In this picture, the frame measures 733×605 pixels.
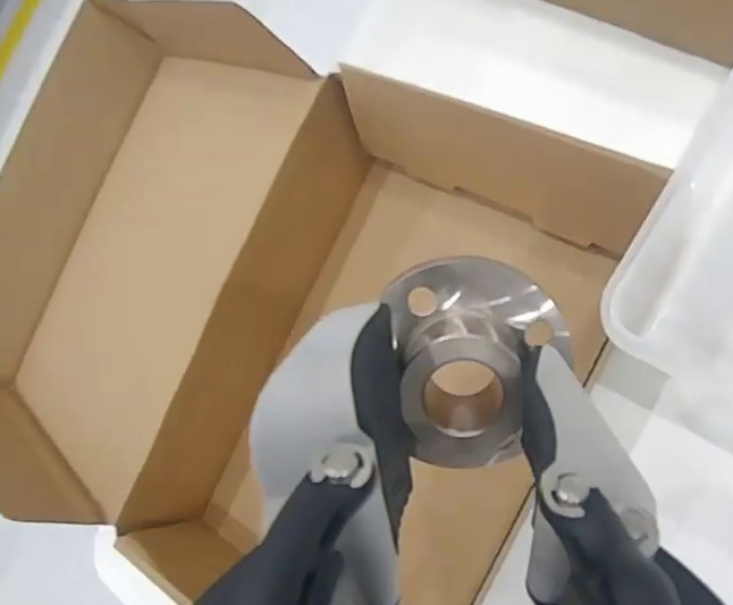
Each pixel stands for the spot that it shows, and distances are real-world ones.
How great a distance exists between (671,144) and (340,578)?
1.033ft

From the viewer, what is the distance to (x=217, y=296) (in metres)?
0.344

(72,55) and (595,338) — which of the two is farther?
(72,55)

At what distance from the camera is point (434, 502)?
0.319m

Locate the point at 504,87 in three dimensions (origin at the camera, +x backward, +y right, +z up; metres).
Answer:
(-0.359, 0.090, 0.140)

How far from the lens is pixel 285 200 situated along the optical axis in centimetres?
35.5

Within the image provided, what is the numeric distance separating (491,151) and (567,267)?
81 millimetres

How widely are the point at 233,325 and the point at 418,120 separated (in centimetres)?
17.0

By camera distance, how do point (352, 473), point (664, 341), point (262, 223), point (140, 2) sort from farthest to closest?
point (140, 2) → point (262, 223) → point (664, 341) → point (352, 473)

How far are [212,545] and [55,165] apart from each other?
31.5 cm

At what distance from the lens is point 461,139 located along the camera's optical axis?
1.010 ft

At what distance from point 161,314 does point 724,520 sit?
0.355 meters

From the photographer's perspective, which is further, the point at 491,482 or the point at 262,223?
the point at 262,223

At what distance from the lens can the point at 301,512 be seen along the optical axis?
84mm

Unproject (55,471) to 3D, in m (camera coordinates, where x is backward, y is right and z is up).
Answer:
(-0.368, -0.205, -0.111)

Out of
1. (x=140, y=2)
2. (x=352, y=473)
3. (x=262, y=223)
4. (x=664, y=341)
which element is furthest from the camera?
(x=140, y=2)

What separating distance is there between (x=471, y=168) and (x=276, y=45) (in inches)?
5.41

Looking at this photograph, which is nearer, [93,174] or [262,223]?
[262,223]

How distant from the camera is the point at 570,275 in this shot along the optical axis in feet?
1.025

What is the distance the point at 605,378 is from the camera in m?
0.288

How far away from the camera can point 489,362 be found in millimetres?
125

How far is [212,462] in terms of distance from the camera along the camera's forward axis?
381 millimetres

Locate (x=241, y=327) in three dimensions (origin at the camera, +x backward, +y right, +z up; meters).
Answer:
(-0.364, -0.080, -0.017)
